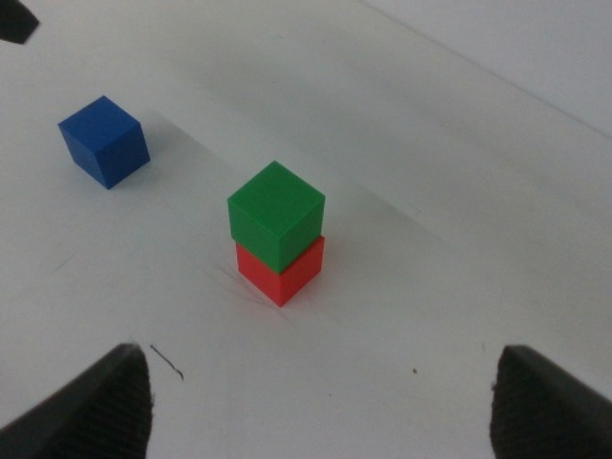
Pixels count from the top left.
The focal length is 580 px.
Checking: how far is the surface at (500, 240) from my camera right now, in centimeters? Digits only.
52.1
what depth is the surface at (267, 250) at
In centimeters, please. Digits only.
42.2
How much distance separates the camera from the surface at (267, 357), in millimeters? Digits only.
448
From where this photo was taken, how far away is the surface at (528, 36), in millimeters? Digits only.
596
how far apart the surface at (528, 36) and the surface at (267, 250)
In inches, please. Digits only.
14.8
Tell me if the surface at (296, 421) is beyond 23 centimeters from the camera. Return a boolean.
true
